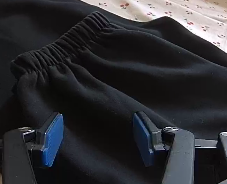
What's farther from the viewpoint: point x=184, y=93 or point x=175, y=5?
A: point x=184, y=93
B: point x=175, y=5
B
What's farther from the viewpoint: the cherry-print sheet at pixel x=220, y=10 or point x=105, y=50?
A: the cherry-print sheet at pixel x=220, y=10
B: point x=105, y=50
A
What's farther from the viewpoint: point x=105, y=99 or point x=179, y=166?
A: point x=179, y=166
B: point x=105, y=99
B
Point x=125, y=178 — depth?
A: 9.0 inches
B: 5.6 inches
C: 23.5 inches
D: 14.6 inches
B
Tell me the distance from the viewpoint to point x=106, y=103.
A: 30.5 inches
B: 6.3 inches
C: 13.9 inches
B
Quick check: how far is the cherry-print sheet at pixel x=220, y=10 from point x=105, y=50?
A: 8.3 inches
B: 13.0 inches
B
